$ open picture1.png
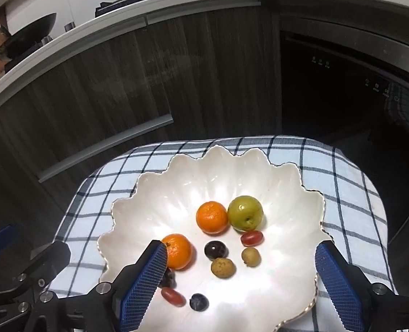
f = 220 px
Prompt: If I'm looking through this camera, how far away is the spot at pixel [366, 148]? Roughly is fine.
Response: 17 in

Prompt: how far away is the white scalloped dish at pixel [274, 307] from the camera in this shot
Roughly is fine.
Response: 8 in

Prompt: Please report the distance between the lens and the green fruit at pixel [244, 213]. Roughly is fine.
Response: 11 in

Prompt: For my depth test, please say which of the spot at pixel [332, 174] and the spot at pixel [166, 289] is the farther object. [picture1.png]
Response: The spot at pixel [332, 174]

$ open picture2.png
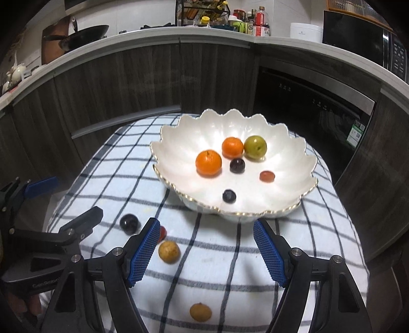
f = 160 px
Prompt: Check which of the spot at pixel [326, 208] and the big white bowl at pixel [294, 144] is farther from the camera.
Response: The big white bowl at pixel [294, 144]

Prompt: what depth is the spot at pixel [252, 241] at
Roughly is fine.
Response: 8 in

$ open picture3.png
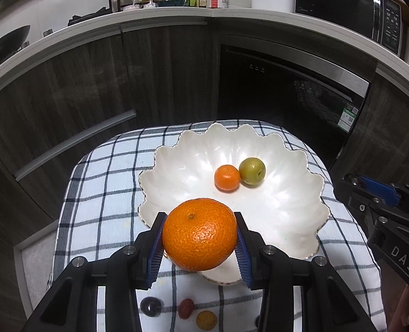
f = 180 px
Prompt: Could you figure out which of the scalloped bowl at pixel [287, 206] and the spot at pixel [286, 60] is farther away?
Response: The spot at pixel [286, 60]

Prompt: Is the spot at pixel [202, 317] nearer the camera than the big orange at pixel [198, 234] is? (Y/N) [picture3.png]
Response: N

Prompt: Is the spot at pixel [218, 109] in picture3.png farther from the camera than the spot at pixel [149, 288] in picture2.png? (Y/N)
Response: Y

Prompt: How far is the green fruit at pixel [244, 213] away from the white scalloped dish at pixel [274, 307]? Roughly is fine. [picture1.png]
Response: 5 in

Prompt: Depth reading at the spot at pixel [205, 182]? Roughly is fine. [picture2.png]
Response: 10 in

